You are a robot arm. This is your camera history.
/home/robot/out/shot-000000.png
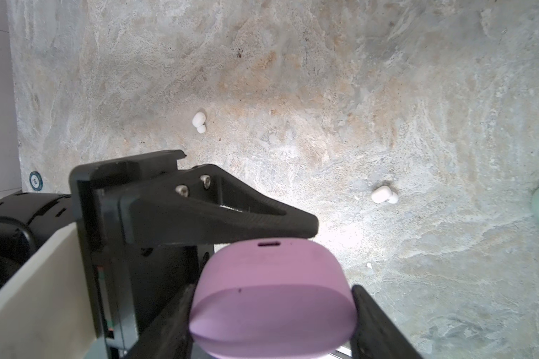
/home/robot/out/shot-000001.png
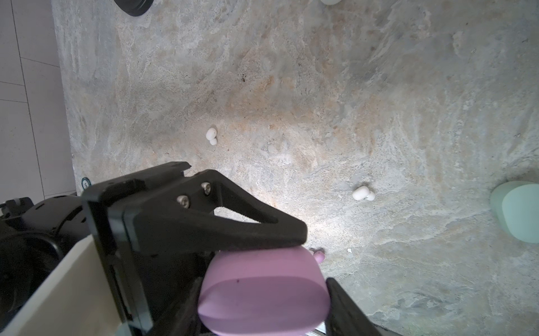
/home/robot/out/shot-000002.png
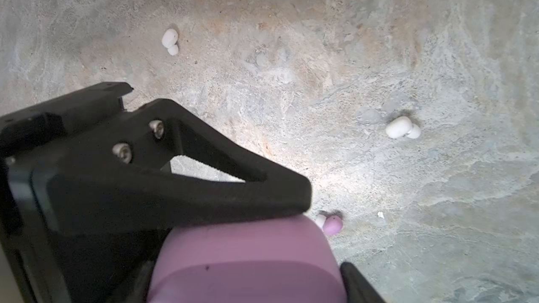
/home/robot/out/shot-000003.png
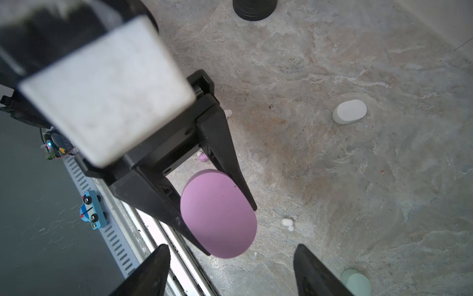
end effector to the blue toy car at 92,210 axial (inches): 8.0
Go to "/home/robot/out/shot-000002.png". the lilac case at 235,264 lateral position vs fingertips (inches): left by 0.1
